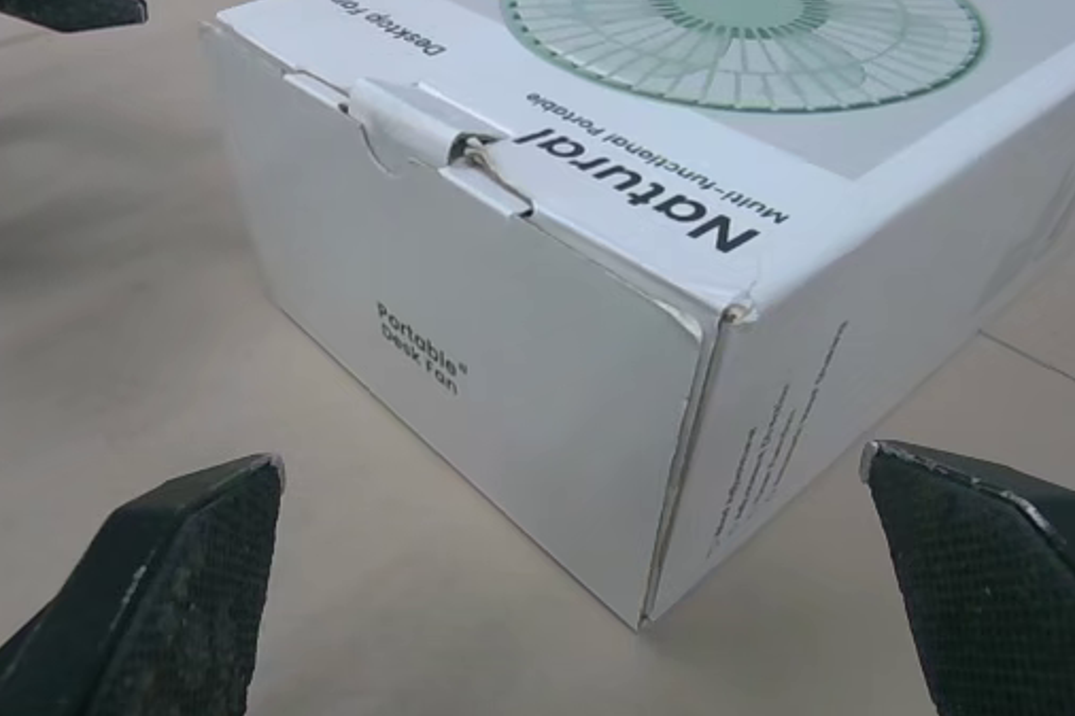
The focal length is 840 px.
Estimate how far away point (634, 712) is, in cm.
17.0
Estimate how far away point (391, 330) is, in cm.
20.4
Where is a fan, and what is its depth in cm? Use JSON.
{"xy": [702, 15], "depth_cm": 20.1}
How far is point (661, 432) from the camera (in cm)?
14.5
